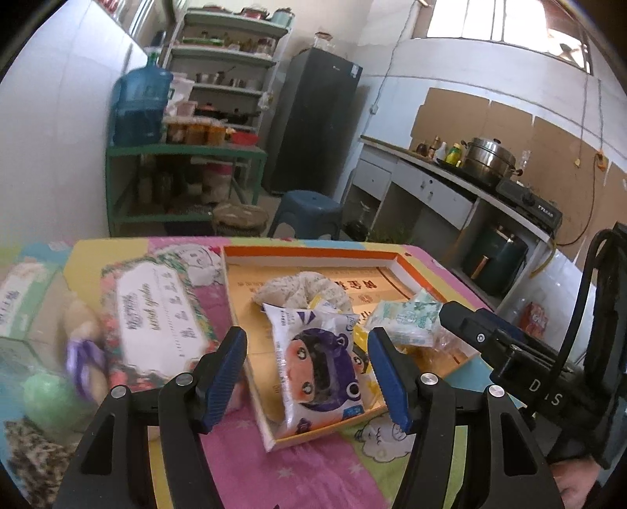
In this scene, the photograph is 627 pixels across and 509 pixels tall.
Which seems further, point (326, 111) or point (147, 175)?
point (326, 111)

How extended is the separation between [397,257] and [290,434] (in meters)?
0.357

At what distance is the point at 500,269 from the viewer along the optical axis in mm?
811

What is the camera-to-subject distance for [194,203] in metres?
1.503

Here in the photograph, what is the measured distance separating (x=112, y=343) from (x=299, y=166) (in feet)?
7.570

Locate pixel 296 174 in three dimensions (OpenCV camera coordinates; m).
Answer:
(-0.126, -0.907, 2.222)

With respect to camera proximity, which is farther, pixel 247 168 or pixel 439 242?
pixel 247 168

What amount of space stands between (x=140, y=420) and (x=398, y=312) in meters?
0.246

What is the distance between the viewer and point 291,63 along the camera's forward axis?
1764 millimetres

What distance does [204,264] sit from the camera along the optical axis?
29.2 cm

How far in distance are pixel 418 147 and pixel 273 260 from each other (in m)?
1.681

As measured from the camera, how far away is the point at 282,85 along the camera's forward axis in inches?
76.32

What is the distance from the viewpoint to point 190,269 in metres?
0.276

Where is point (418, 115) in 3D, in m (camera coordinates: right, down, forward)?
(0.859, -1.196, 1.485)

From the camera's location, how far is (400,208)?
4.311 feet

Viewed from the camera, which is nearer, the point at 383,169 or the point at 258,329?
the point at 258,329

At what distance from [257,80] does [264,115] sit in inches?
15.64

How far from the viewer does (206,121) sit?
2.998 feet

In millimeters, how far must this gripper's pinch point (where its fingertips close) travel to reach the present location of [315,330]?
41

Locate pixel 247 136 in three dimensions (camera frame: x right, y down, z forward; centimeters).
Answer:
(-35.9, -76.3, 123.2)

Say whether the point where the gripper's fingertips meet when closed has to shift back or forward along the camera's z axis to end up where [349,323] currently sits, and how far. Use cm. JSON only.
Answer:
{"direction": "forward", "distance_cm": 4.9}

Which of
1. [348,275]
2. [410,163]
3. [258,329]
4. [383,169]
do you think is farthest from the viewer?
[383,169]

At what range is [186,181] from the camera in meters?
1.696

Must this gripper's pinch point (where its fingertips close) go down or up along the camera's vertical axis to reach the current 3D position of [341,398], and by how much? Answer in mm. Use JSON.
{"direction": "down", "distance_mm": 60}

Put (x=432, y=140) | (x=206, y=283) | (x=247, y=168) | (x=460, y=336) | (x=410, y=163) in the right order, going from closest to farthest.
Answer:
(x=460, y=336), (x=206, y=283), (x=410, y=163), (x=432, y=140), (x=247, y=168)

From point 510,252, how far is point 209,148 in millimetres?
1425

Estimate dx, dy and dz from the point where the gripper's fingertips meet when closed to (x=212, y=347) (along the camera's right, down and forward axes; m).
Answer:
(-0.062, 0.017, 0.010)
